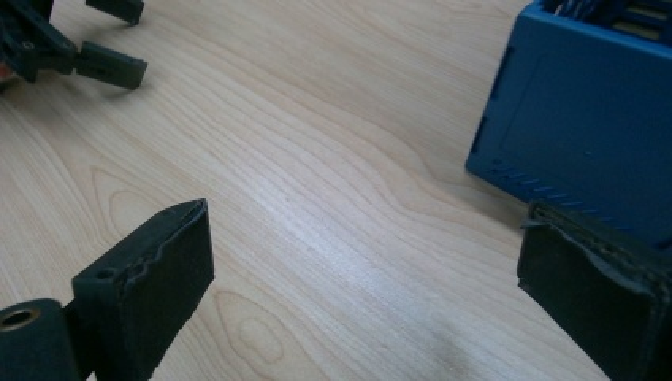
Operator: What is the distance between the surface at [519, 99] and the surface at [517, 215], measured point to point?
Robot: 6.2 cm
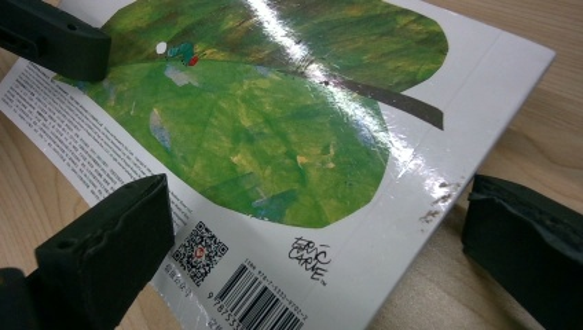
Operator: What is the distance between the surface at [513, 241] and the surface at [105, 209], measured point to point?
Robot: 8.8 cm
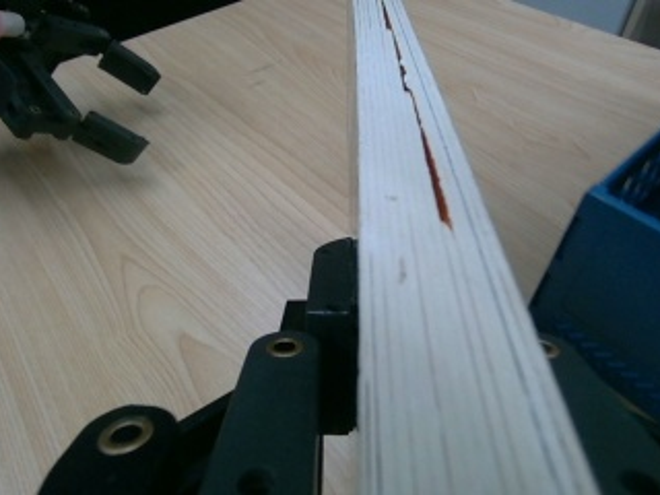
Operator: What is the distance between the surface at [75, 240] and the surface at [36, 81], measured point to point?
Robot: 9.4 cm
